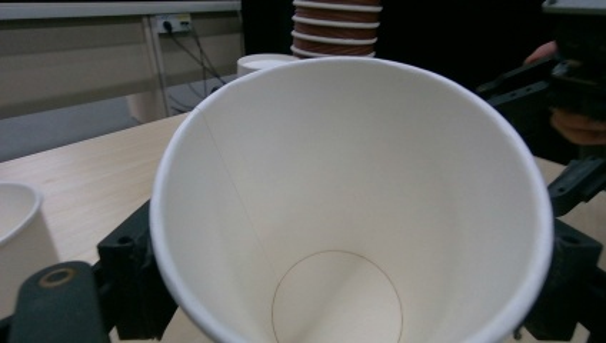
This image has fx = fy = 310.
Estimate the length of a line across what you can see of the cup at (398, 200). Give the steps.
True size ~ 7.9 cm
Edges: (152, 200), (548, 200)
Size in pixels = 548 - 152 = 396 px
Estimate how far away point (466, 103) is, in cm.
7.8
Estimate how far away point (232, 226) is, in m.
0.096
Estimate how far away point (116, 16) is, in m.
1.294
